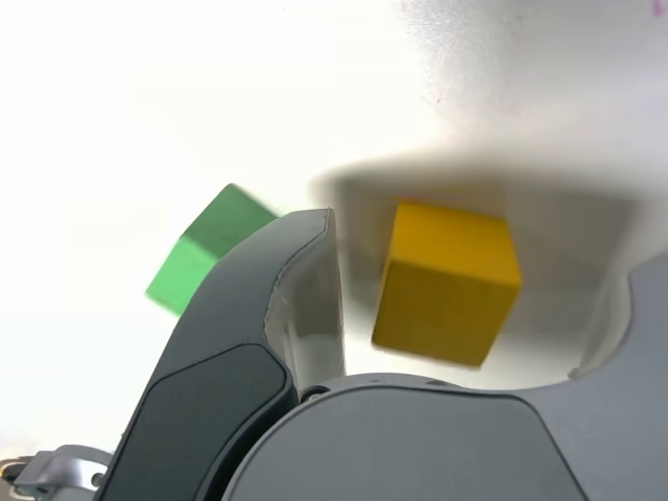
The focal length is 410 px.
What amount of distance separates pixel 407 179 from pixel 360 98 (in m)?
0.033

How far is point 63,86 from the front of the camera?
0.507ft

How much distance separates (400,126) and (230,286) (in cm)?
8.3

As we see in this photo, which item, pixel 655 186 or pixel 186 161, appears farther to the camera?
pixel 186 161

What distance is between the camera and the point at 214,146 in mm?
157

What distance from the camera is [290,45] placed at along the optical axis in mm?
130

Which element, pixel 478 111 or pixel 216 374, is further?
pixel 478 111

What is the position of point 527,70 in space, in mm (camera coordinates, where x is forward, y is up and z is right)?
(120, 54, 59)

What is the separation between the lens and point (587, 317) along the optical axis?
168 millimetres

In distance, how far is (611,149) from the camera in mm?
128

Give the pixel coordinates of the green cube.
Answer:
(204, 262)

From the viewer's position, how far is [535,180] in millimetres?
139

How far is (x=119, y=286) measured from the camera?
218 millimetres

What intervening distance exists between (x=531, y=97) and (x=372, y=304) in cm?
10.5

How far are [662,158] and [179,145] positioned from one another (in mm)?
168

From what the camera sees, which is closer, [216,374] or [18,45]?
[216,374]

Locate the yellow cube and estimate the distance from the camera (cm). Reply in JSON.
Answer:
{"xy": [446, 281], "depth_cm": 12.1}

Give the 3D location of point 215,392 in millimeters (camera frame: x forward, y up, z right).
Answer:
(67, -24, -19)

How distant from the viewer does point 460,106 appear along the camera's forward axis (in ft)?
0.428
